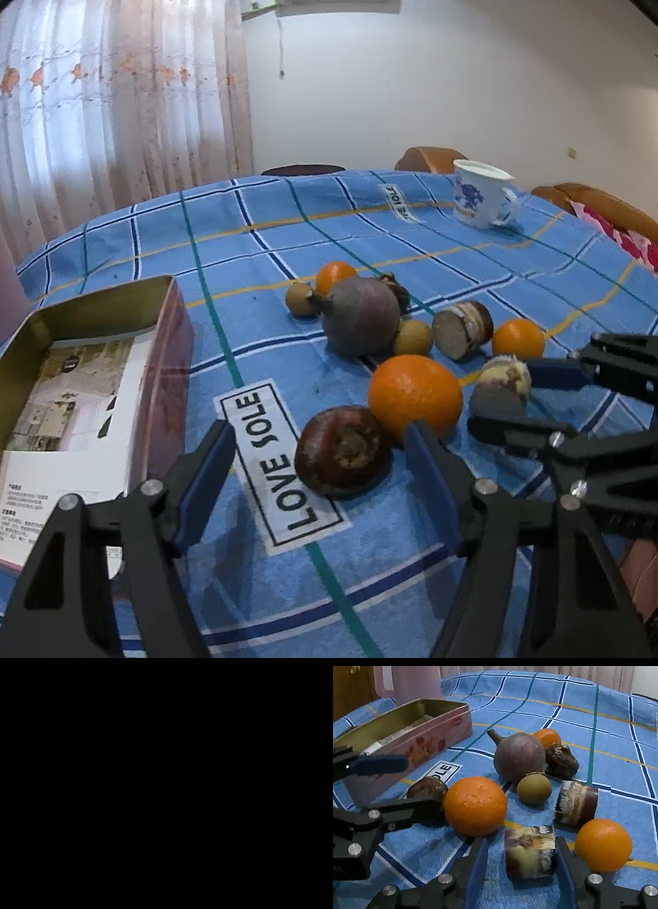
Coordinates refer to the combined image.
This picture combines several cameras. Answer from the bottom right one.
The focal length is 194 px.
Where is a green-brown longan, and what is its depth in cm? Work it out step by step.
Pixel: (534, 790)
Edge pixels: (520, 801), (547, 778)
Span in pixels = √((547 - 520)² + (801 - 778)²) = 35 px
Actual span ≈ 3.0 cm
Depth = focal length × actual span / span in pixels = 194 × 3.0 / 35 = 16.6 cm
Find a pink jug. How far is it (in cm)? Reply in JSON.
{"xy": [407, 666], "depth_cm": 35.7}
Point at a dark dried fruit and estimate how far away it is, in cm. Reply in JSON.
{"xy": [562, 761], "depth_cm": 18.4}
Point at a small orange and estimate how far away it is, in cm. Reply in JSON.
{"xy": [603, 846], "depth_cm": 10.3}
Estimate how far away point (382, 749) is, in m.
0.161
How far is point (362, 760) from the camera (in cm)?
12.3
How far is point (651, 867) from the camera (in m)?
0.115
